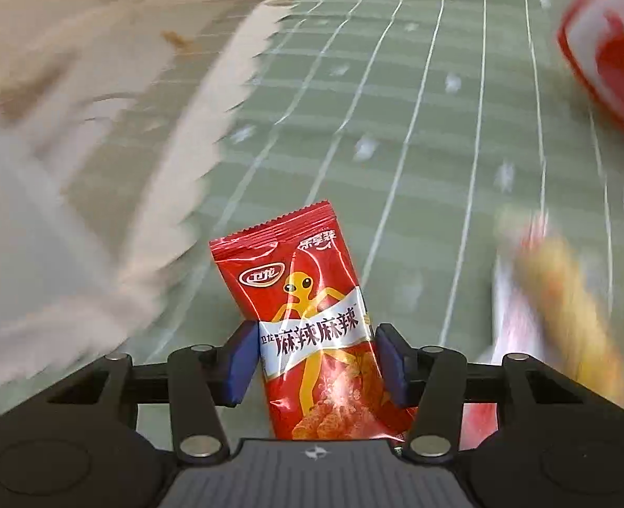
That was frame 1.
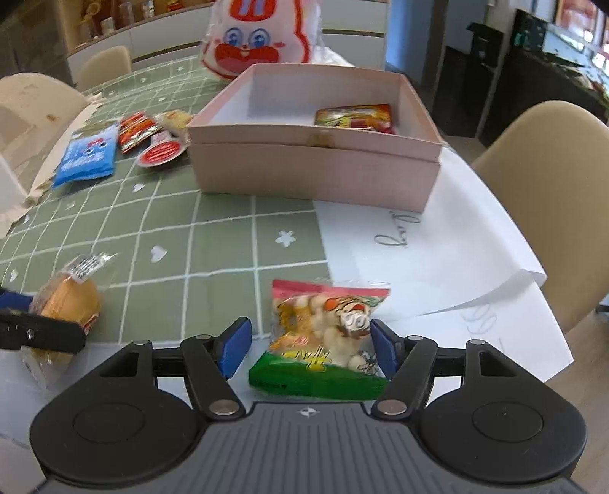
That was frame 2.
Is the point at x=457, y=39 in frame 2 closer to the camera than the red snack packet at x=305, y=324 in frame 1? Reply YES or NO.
NO
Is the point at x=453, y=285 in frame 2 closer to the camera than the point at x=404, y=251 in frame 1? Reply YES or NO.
YES
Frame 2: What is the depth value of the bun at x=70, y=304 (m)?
approx. 0.123 meters
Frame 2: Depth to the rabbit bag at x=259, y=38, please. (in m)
approx. 0.342 meters
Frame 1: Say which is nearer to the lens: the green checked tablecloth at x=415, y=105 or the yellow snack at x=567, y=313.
the yellow snack
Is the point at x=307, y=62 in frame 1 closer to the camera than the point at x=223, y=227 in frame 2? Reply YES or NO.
NO
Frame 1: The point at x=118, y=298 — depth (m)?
approx. 0.233 meters
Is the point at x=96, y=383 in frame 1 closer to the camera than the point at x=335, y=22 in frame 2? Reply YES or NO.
YES
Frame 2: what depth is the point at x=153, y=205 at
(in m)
approx. 0.231 meters
